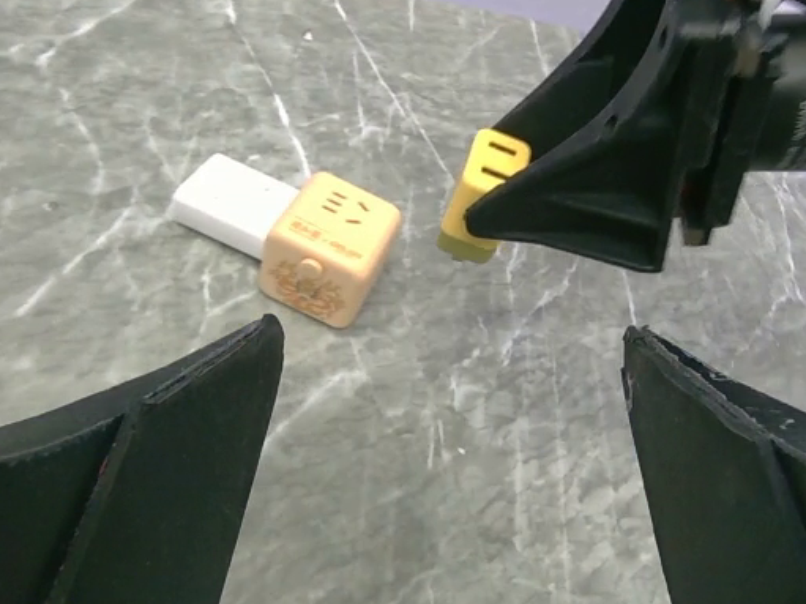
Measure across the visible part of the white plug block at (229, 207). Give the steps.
Actual span ≈ 4.6 cm
Edge pixels: (215, 238), (248, 167)
Apparent span = √((248 - 215)² + (238 - 167)²) = 78 px
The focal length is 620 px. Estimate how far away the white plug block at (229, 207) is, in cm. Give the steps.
Distance from the camera = focal length × actual span / apparent span = 620 × 4.6 / 78 = 36.6 cm
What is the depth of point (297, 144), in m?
0.43
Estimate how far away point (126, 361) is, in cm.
29.7
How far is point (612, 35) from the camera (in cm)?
24.2
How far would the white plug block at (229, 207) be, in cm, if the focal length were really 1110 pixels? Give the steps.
Distance from the camera = focal length × actual span / apparent span = 1110 × 4.6 / 78 = 65.5 cm
